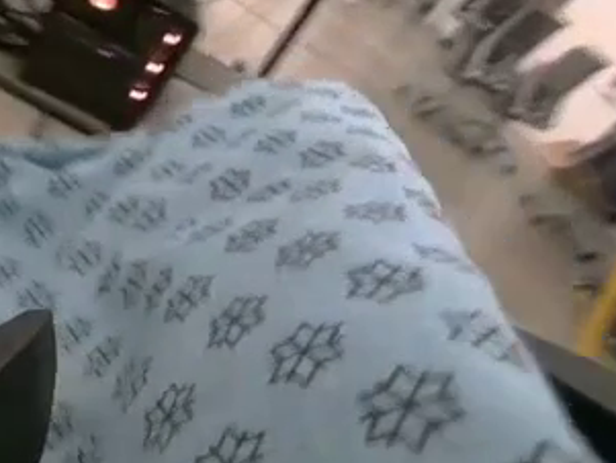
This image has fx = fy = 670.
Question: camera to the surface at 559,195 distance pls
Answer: 524.4 centimeters.

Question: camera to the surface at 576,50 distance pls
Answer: 533.2 centimeters.

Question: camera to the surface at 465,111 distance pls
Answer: 536.7 centimeters.

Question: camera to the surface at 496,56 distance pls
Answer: 529.4 centimeters.

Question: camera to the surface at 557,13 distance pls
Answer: 516.3 centimeters.

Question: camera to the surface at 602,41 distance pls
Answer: 530.5 centimeters.

